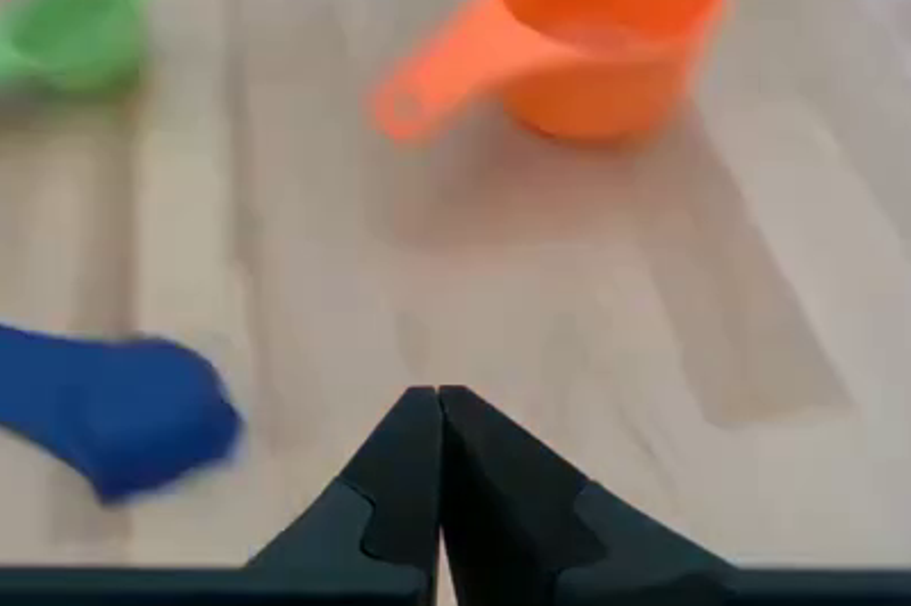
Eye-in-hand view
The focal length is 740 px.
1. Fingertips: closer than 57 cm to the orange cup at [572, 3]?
Yes
